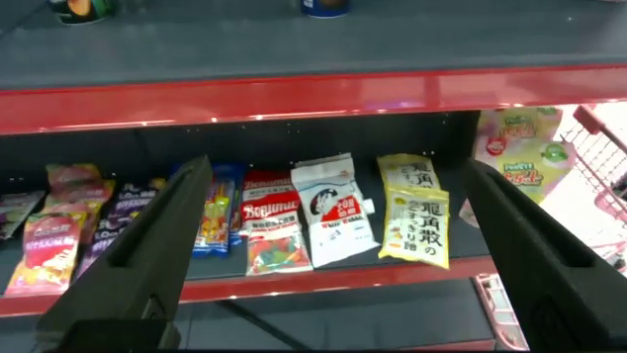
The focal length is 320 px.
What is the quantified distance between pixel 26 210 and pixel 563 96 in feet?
3.236

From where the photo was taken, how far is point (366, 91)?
1.072 feet

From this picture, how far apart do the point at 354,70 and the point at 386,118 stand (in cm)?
44.3

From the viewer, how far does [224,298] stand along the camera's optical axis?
2.021 ft

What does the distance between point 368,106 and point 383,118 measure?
1.416 ft

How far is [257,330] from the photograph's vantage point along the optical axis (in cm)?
91.0

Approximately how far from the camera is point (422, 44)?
361 millimetres

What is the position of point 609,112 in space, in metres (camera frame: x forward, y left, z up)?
(0.624, -0.565, 0.123)

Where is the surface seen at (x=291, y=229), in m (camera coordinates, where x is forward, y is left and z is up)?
(0.642, 0.045, -0.106)

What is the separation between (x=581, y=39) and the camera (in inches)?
14.48

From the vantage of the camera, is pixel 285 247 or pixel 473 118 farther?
pixel 473 118

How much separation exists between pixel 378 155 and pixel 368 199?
0.141m

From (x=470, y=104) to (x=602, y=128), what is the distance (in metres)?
0.453

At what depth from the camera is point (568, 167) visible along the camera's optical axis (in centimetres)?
59.5

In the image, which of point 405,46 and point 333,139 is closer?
point 405,46

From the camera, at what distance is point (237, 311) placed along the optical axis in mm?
946

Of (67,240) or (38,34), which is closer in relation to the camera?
(38,34)

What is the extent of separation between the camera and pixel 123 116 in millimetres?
322

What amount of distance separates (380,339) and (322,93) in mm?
818

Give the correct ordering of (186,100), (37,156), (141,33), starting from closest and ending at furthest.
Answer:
(186,100) → (141,33) → (37,156)

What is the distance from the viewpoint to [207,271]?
2.027ft

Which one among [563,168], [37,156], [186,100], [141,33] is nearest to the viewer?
[186,100]

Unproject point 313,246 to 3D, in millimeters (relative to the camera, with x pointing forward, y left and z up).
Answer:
(638, 2, -138)
